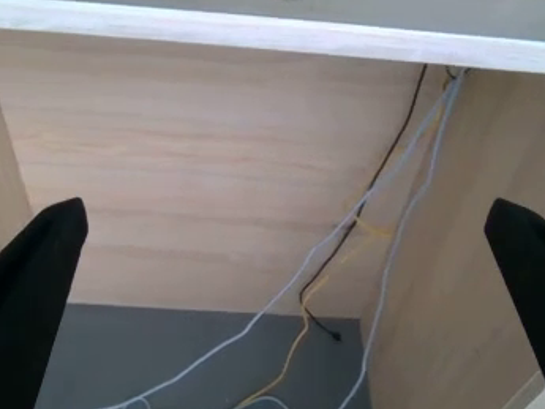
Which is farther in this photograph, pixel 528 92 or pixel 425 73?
pixel 425 73

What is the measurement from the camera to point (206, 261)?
3.809 feet

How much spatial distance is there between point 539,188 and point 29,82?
30.34 inches

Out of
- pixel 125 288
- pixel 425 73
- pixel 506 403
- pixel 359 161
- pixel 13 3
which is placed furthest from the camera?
pixel 125 288

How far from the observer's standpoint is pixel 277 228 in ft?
3.58

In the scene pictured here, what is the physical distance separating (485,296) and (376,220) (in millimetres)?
367

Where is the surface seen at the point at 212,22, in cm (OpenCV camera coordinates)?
(-3.0, -9.0, 26.6)

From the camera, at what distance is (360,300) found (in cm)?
124.5

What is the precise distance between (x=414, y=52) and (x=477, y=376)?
0.58 metres

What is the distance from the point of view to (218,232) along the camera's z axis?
1098 millimetres

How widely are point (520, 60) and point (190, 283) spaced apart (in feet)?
3.33

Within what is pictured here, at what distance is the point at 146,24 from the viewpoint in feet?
0.87

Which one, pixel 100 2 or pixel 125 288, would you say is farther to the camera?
pixel 125 288

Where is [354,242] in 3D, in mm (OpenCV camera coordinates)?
(173, 82, 1107)

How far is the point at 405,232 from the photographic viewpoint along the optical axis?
1.02 meters

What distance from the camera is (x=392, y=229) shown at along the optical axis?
108.1 cm

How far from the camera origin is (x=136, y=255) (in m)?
1.14

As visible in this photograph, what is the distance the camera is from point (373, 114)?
911 mm

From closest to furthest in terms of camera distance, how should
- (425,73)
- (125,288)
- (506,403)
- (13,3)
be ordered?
(13,3), (506,403), (425,73), (125,288)

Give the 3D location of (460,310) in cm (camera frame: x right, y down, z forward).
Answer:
(27.9, 15.8, 78.1)

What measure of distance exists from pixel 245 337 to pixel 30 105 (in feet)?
2.24

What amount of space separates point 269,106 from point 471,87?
1.033ft

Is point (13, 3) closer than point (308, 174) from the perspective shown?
Yes
